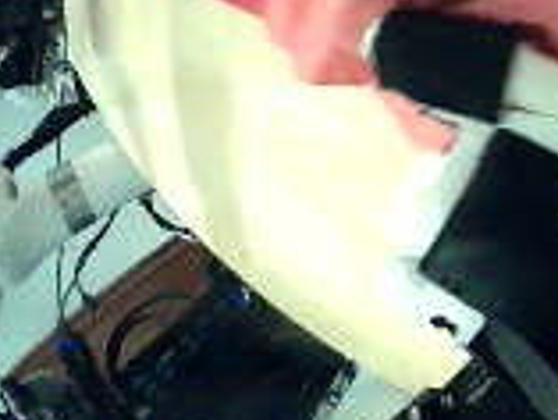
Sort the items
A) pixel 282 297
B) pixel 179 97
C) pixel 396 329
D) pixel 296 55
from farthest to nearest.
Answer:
pixel 282 297 > pixel 179 97 > pixel 396 329 > pixel 296 55

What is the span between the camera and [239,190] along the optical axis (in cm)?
14.7

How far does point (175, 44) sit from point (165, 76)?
3.0 cm

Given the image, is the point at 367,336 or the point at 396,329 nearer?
the point at 396,329

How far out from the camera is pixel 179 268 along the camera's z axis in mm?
1599

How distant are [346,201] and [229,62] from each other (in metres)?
0.07

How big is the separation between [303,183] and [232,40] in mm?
60

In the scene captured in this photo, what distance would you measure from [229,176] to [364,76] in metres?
0.10

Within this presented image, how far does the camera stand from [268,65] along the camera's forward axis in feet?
0.27

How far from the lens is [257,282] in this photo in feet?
0.73

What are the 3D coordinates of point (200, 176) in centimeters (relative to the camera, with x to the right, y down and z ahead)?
(-5.1, -2.0, 17.9)

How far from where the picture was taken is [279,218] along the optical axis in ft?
0.44

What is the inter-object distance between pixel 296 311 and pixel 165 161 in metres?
0.15

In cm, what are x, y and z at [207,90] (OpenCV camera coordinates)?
(-3.5, -5.2, 11.9)

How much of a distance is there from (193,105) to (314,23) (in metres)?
0.09

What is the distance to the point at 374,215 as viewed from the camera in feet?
0.28

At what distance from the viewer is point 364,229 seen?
0.10 meters

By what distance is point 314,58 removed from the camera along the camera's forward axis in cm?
6.6

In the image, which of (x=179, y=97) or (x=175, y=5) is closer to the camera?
(x=175, y=5)

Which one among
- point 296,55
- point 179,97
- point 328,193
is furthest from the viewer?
point 179,97

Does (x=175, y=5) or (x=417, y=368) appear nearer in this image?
(x=175, y=5)

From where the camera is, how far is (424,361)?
0.419 ft

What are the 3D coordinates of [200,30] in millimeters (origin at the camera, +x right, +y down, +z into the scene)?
(-38, -72, 100)
